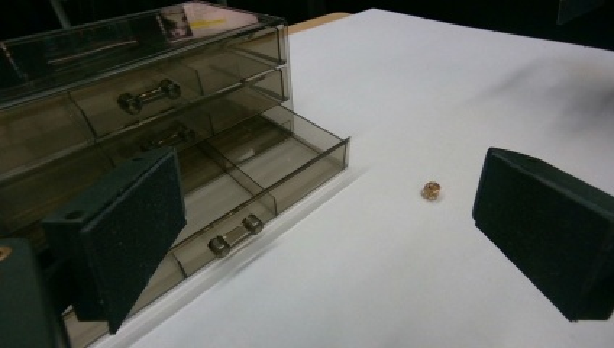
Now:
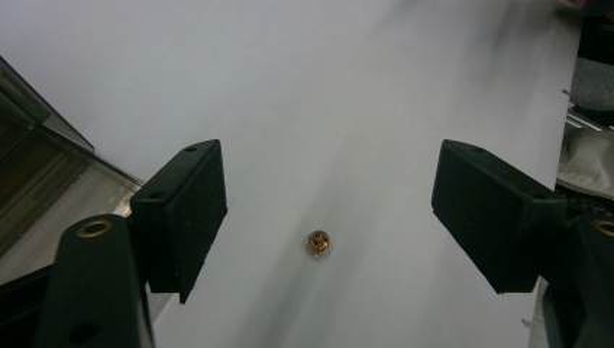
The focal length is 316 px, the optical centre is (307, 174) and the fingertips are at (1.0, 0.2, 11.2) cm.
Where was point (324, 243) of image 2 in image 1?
[437, 190]
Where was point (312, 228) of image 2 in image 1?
[428, 180]
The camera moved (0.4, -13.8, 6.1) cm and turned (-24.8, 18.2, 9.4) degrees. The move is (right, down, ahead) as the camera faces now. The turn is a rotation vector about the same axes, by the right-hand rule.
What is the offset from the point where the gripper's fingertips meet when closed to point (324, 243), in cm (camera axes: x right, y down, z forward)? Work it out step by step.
Same point in image 1: (437, 190)
Lens distortion: small
Corrected for the turn = (437, 190) rotated by (24.8, -18.2, -9.4) degrees = (324, 37)
Shift in y = 37 − 243 = -206 px
Pixels from centre = 37 − 174 = -137 px
Depth = (focal length × move down − pixels from centre × move ahead) / shift = (316 × (-13.8) − (-137) × 6.1) / (-206) = (-4360.8 − (-835.7)) / (-206) = -3525.1 / (-206) = 17.1 cm
Right of the camera = (x − centre x) × depth / focal length = (324 − 307) × 17.1 / 316 = 0.9 cm
Down from the camera = (y − centre y) × depth / focal length = (243 − 174) × 17.1 / 316 = 3.7 cm
From the fingertips = (right, down, depth) − fingertips = (0.9, 3.7, 17.1) − (1.0, 0.2, 11.2) = (-0.1, 3.5, 5.9) cm
Between the fingers? no
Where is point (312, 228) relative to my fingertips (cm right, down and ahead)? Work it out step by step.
Same point in image 1: (428, 180)
Lens distortion: small
Corrected for the turn = (428, 180) rotated by (24.8, -18.2, -9.4) degrees = (315, 26)
Shift in y = 26 − 228 = -202 px
Pixels from centre = 26 − 174 = -148 px
Depth = (focal length × move down − pixels from centre × move ahead) / shift = (316 × (-13.8) − (-148) × 6.1) / (-202) = (-4360.8 − (-902.8)) / (-202) = -3458 / (-202) = 17.1 cm
Right of the camera = (x − centre x) × depth / focal length = (312 − 307) × 17.1 / 316 = 0.3 cm
Down from the camera = (y − centre y) × depth / focal length = (228 − 174) × 17.1 / 316 = 2.9 cm
From the fingertips = (right, down, depth) − fingertips = (0.3, 2.9, 17.1) − (1.0, 0.2, 11.2) = (-0.7, 2.7, 5.9) cm
Between the fingers? no
